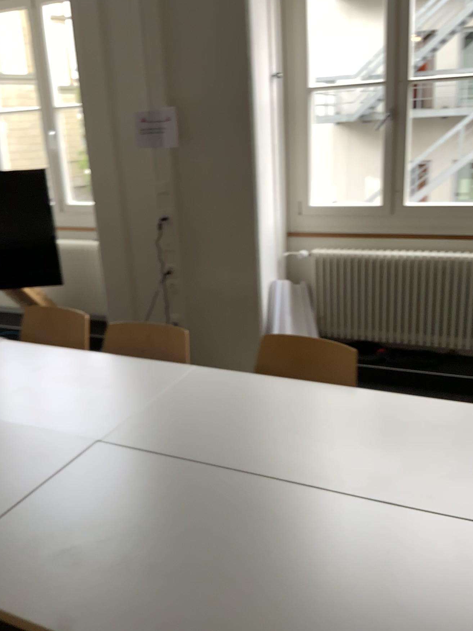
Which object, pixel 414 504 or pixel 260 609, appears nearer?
pixel 260 609

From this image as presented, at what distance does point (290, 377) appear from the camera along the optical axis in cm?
226

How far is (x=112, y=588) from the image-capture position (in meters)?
1.17

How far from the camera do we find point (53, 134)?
4.46 meters

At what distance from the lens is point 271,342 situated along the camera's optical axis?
2.34 m

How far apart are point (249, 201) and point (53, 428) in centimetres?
210

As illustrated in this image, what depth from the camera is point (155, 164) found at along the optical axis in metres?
3.59

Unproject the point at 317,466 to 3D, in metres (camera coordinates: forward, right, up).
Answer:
(1.54, 0.21, -0.40)

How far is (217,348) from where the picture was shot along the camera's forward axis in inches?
150

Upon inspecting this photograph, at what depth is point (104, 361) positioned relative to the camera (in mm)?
2362

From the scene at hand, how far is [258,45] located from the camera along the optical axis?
11.3 ft

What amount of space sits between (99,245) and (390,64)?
2.18 m

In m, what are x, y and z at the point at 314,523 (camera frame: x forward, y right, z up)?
(1.33, 0.18, -0.47)

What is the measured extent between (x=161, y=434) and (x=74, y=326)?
3.73 feet

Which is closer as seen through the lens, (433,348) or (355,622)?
(355,622)

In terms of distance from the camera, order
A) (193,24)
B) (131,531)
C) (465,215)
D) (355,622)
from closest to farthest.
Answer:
(355,622) < (131,531) < (193,24) < (465,215)

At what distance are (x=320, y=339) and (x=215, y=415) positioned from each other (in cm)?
66

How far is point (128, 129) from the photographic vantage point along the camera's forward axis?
361 centimetres

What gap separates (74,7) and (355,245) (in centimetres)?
229

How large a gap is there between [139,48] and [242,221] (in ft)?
3.84

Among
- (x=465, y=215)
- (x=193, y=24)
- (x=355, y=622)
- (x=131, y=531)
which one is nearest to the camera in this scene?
(x=355, y=622)

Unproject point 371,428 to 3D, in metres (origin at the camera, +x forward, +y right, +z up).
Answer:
(1.72, 0.40, -0.33)

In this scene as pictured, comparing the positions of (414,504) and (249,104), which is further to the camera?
(249,104)
